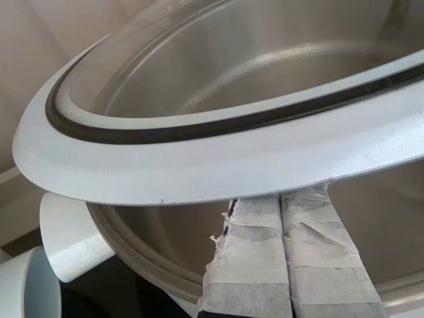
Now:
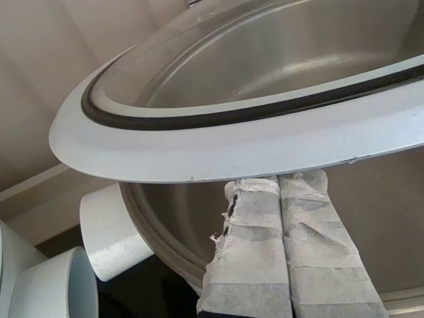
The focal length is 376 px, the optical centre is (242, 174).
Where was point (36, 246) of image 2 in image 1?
[2, 247]
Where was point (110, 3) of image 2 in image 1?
out of view
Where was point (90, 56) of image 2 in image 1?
[56, 48]
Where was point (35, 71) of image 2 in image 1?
out of view
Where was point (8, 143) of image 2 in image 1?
out of view
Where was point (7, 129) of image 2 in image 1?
out of view
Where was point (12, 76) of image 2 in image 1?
out of view
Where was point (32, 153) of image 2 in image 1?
out of view
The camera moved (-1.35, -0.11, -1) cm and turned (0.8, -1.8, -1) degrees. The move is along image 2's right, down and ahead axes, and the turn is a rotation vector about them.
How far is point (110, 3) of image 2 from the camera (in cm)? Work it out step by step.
Same point in image 1: out of view, so can't triangulate
Estimated depth ≈ 37.7 cm
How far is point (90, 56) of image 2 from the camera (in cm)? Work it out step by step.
Same point in image 1: (56, 48)
Lens distortion: small
Corrected for the turn = (56, 48) rotated by (-0.8, 1.8, 1) degrees = (73, 53)
Disparity in x = 73 − 90 = -17 px
Pixels from centre = 73 − 242 = -169 px
Depth = (focal length × move right − pixels from centre × move ahead) ÷ disparity = (376 × (-1.35) − (-169) × (-1)) ÷ (-17) = (-507.6 − 169) ÷ (-17) = -676.6 ÷ (-17) = 39.8 cm
